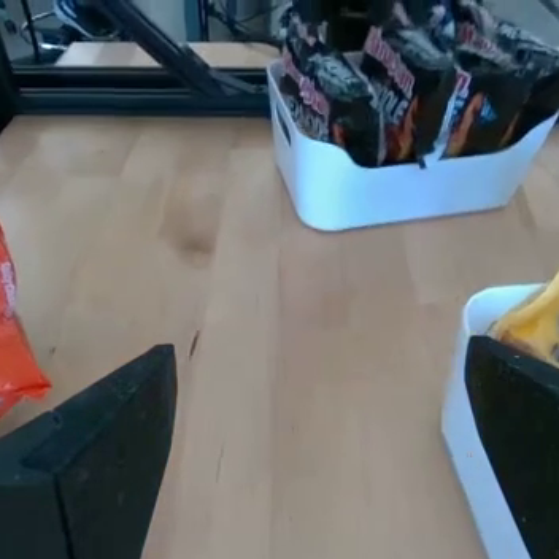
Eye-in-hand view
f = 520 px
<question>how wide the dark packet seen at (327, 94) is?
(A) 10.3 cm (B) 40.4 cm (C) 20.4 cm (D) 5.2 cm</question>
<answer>(D)</answer>
